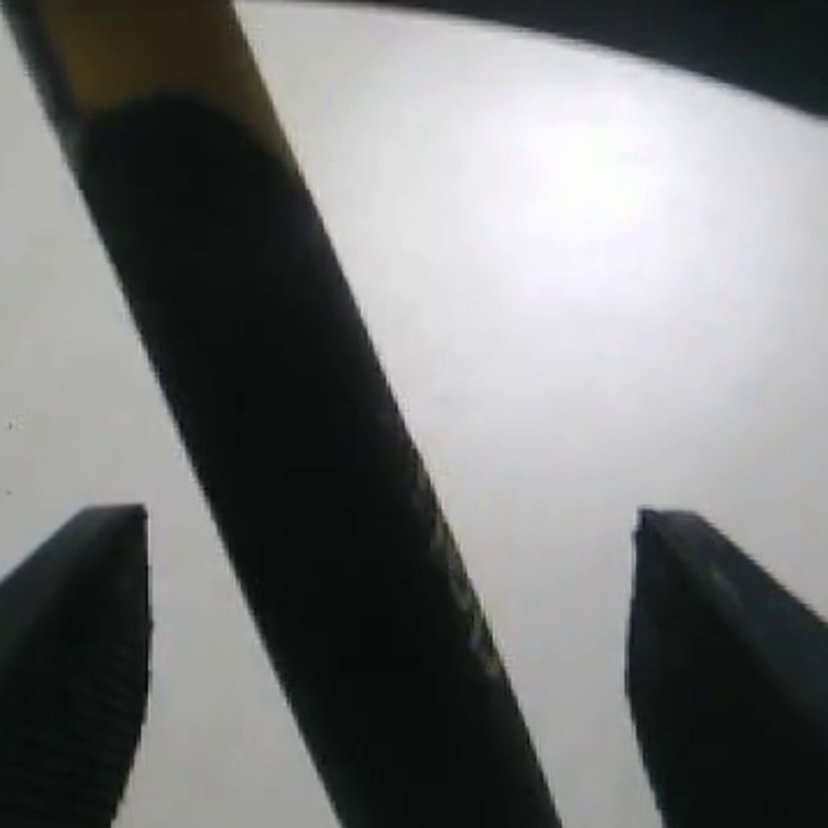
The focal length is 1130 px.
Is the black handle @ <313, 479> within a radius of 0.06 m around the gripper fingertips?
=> Yes.
